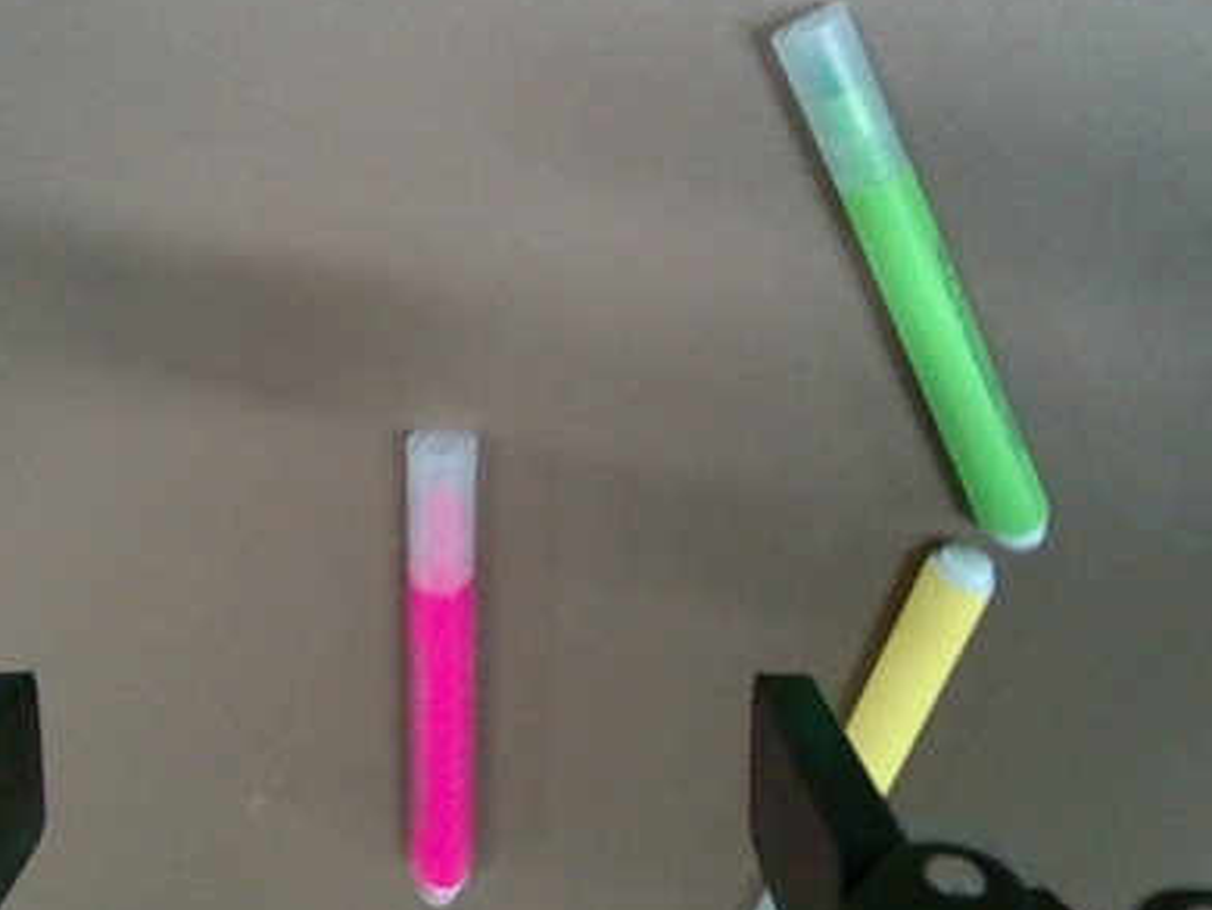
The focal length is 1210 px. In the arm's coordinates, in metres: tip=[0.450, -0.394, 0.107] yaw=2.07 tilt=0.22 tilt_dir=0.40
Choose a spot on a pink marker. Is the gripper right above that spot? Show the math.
Pink marker: pixel (440, 453)
Where the gripper would land: (438, 411)
Error right in the picture ~ 0.001 m
Error up in the picture ~ -0.009 m
Picture right, in the arm's axes = (cos(yaw), sin(yaw)) = (cos(2.07), sin(2.07)) = (-0.479, 0.878)
Picture up, in the arm's axes = (-sin(yaw), cos(yaw)) = (-0.878, -0.479)
Move = error right * picture right + error up * picture up = 0.001 * (-0.479, 0.878) + (-0.009) * (-0.878, -0.479) = (0.007, 0.005) m
Goal = tip + move = (0.450, -0.394) + (0.007, 0.005) = (0.457, -0.389) m
Length of the move = sqrt(0.007**2 + 0.005**2) = 0.009 m
Lined up (within 0.02 m)? 0.009 < 0.02, so yes
